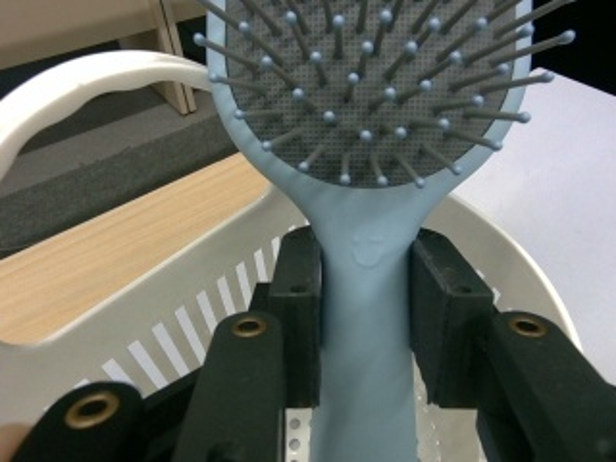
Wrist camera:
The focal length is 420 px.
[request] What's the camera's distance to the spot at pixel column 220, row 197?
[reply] Close to 0.315 m.
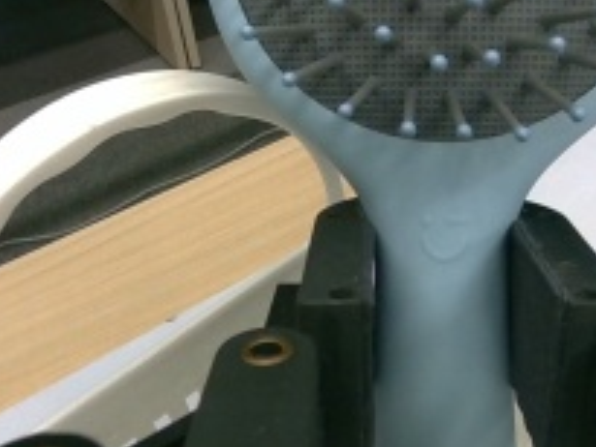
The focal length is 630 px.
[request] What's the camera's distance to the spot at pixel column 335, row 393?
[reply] Close to 0.080 m.
